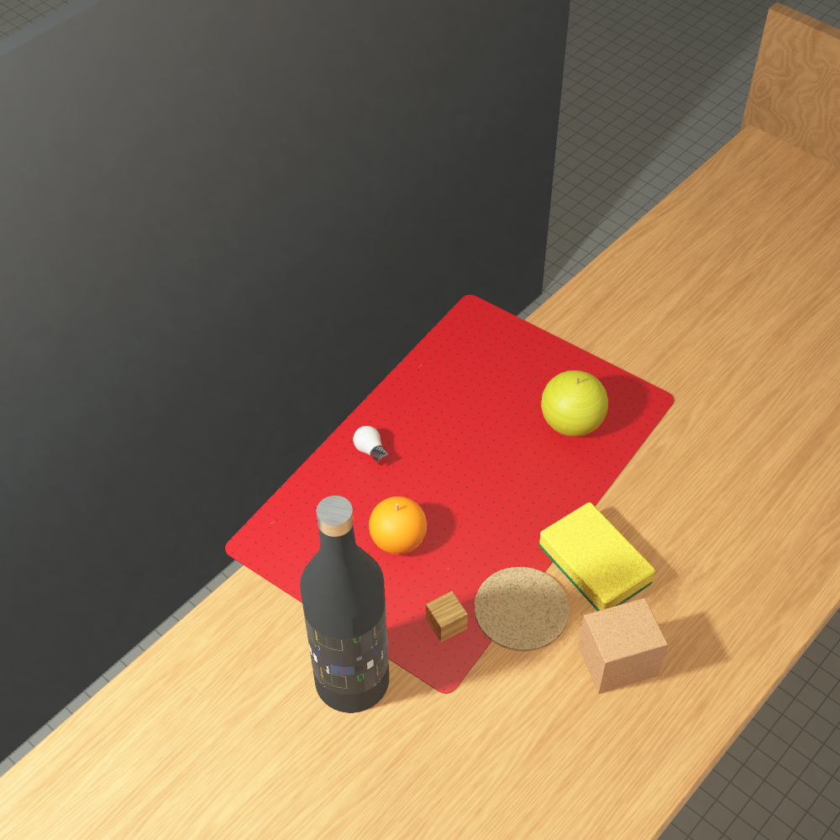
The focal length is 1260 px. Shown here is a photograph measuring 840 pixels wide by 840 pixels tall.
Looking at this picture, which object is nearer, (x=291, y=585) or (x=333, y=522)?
(x=333, y=522)

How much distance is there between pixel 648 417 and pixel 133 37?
0.715 metres

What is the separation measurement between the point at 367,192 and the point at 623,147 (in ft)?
3.580

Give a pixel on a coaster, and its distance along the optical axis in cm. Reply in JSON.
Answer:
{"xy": [522, 609], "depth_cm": 132.7}

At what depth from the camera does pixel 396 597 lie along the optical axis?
4.403 feet

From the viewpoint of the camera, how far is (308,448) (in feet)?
6.807

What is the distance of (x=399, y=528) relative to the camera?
133.4cm

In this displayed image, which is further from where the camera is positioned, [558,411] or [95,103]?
[558,411]

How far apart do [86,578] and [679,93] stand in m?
1.782

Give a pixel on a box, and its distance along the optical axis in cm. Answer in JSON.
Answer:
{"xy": [622, 645], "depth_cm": 123.2}

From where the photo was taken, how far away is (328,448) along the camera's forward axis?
1.467 m

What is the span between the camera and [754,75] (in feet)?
5.825

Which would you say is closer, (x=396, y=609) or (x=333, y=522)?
(x=333, y=522)

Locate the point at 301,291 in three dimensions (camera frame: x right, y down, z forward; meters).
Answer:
(-0.169, -0.185, 1.812)

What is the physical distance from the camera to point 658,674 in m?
1.282

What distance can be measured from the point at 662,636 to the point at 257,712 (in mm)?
409

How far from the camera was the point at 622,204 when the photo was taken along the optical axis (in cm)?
261.8

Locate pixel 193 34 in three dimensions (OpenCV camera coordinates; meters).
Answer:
(-0.248, -0.422, 1.382)

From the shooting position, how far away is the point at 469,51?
1.816m
